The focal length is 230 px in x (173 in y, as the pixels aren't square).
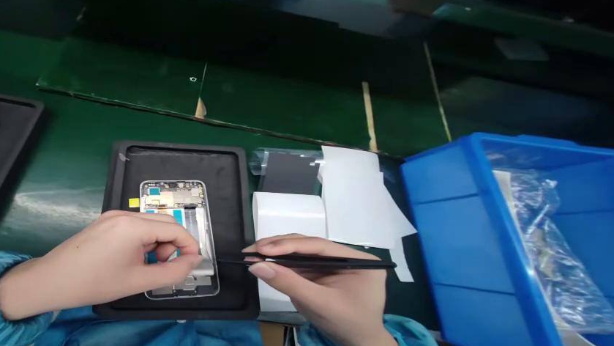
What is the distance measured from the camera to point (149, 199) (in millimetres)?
211

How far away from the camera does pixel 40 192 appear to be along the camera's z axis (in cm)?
17.5

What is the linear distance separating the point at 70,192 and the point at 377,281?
32.4 cm

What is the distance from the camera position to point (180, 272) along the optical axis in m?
0.136

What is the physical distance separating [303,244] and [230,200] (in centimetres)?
11.0

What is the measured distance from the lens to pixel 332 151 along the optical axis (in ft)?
1.526

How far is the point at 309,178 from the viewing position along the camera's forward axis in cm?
40.0

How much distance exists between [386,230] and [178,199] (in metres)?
0.330

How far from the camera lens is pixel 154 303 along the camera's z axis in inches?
6.74

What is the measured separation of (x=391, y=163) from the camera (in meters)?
0.527

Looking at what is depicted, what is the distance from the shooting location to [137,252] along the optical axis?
113mm

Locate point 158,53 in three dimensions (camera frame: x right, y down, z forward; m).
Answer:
(-0.226, -0.282, 0.377)

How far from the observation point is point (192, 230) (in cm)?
22.9

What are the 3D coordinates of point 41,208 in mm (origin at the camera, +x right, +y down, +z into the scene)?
(-286, 48, 168)

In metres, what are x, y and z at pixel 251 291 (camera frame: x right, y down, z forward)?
(-0.041, 0.154, 0.231)

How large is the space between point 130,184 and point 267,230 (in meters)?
0.200

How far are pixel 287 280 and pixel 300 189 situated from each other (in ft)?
0.737

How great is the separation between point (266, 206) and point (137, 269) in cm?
23.9
